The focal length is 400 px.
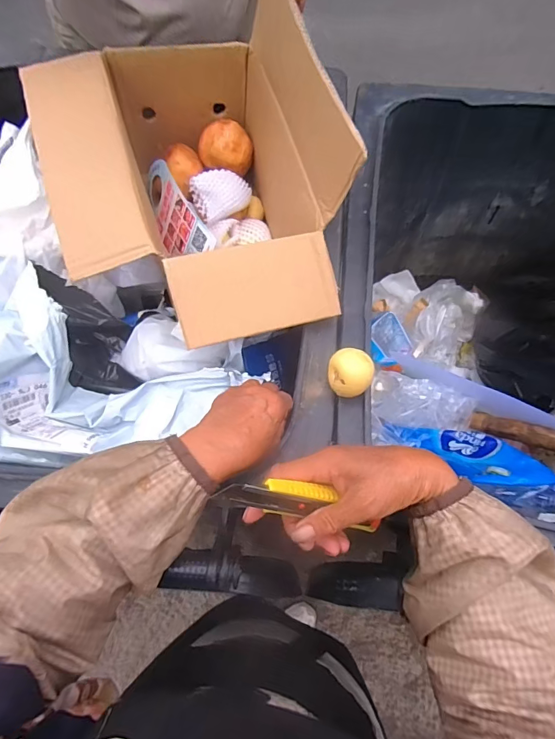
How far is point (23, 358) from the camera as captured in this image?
427mm

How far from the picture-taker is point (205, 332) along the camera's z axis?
0.42m

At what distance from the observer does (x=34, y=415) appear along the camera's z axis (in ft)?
1.46

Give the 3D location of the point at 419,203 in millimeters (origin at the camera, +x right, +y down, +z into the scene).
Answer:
(250, -290, 716)

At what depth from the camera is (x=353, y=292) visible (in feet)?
1.55

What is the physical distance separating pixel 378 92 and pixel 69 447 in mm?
621

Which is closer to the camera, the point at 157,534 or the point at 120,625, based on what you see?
the point at 157,534

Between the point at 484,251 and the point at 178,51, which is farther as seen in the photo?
the point at 484,251

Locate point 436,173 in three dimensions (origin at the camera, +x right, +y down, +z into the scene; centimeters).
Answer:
(25.9, -31.7, 66.4)

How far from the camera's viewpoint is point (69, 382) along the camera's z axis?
49.4 cm

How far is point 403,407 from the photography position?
0.67m

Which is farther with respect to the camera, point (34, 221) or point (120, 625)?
point (120, 625)

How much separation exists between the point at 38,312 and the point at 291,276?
0.27 meters

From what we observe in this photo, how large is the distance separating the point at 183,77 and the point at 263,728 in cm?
69.2

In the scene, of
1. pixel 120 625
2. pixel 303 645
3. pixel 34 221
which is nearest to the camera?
pixel 303 645

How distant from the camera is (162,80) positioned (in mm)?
550

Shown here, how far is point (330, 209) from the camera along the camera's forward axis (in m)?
0.44

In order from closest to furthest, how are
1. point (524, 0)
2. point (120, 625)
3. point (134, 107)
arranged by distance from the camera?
1. point (134, 107)
2. point (120, 625)
3. point (524, 0)

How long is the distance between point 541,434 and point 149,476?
0.59m

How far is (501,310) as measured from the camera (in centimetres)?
73.3

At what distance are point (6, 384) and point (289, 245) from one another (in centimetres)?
32.5

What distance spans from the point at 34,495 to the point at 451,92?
0.70m

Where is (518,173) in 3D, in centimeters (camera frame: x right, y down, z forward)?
(38.7, -31.2, 65.1)
